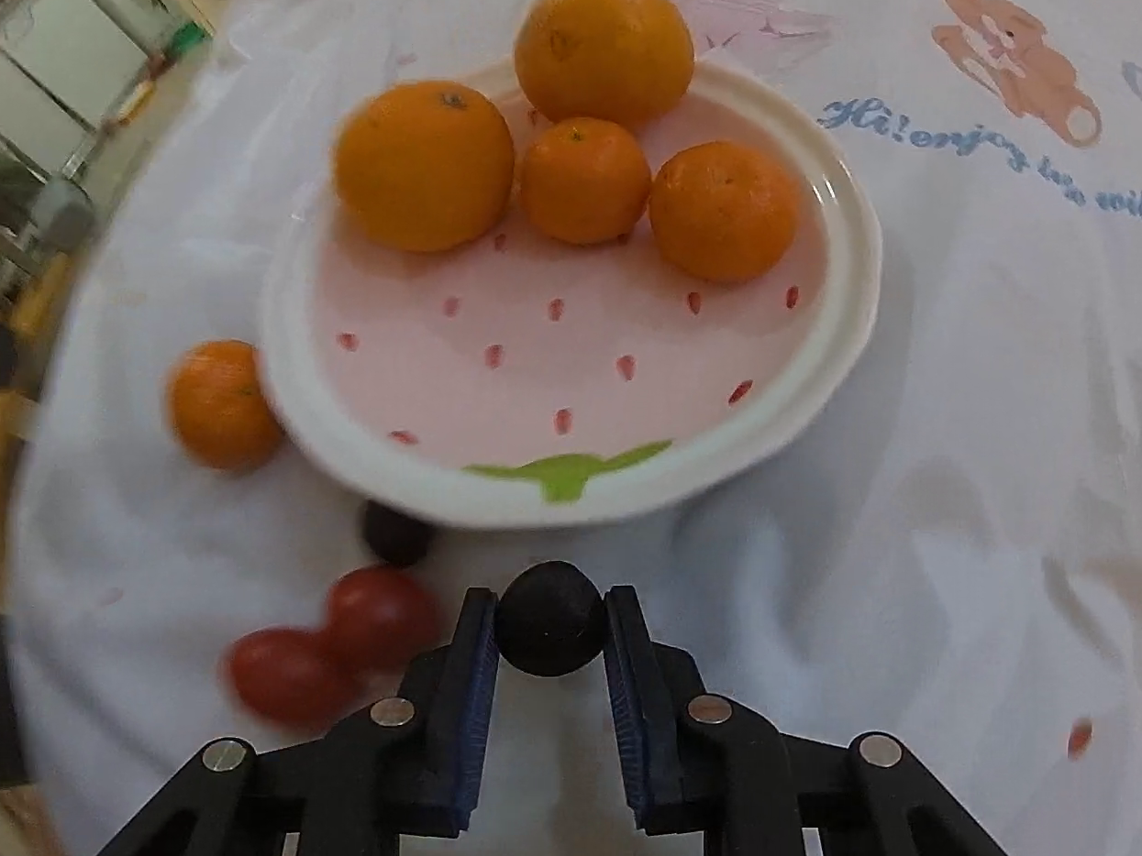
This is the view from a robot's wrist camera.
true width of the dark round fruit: 2.5 centimeters
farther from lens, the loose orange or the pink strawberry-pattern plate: the loose orange
